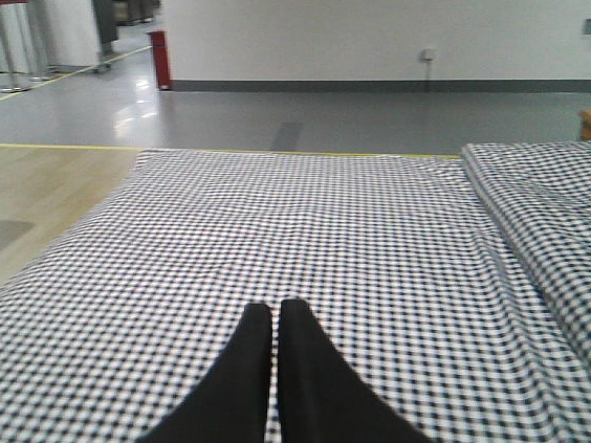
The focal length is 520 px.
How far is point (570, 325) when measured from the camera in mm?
802

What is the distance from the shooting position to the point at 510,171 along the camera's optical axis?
1327mm

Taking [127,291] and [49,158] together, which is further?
[49,158]

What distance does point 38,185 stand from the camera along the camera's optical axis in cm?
278.2

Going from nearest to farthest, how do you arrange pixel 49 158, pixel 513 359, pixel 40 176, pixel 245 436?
pixel 245 436
pixel 513 359
pixel 40 176
pixel 49 158

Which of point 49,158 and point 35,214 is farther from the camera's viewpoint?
point 49,158

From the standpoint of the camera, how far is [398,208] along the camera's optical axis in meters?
1.254

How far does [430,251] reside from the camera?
1073mm

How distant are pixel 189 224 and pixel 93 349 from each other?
0.446 meters

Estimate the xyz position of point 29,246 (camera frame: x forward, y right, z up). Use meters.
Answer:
(2.163, -1.121, -0.106)

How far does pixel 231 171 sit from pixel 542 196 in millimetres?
813

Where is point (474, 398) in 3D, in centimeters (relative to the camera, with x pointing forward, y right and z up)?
(69.7, 23.2, -23.0)

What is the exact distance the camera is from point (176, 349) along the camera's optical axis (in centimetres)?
80.0

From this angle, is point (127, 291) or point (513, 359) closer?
point (513, 359)

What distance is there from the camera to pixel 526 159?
1.380 metres

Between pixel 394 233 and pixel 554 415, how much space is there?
1.795 ft

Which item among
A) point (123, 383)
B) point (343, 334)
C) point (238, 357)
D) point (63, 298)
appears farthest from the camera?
point (63, 298)

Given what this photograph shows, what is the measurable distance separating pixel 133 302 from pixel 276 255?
0.969ft

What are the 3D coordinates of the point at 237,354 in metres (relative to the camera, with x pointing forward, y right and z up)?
(0.092, -0.010, -0.024)

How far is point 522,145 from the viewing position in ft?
4.736

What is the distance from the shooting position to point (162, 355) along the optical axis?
0.784 metres

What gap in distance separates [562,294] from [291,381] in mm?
873

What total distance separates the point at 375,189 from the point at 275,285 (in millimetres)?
531
